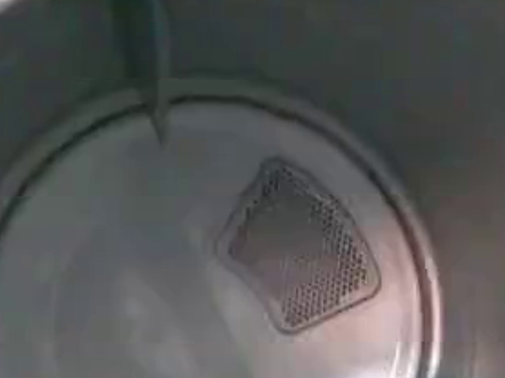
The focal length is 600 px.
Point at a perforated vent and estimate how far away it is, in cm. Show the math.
Location: (295, 249)
Endpoints: (247, 189), (344, 309)
Size in pixels = √((344 − 247)² + (309 − 189)²) = 154 px
Real size ≈ 21.1 cm
Distance = focal length × real size / size in pixels = 600 × 21.1 / 154 = 82.2 cm
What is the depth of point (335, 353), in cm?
83.6
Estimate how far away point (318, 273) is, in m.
0.821
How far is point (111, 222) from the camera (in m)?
0.798
